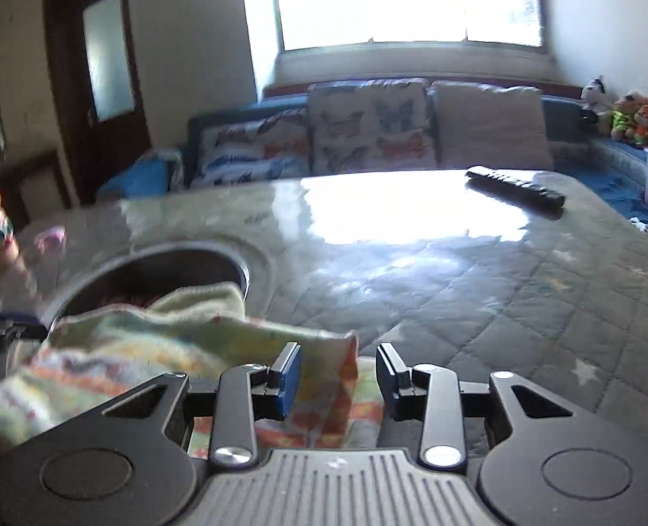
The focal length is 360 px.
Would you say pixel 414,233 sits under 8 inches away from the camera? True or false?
False.
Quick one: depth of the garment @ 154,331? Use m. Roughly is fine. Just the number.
0.26
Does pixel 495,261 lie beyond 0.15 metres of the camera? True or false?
True.
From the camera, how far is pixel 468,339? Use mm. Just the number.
239
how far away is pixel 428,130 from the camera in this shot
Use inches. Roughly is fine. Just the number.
65
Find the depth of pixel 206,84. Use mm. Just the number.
1860
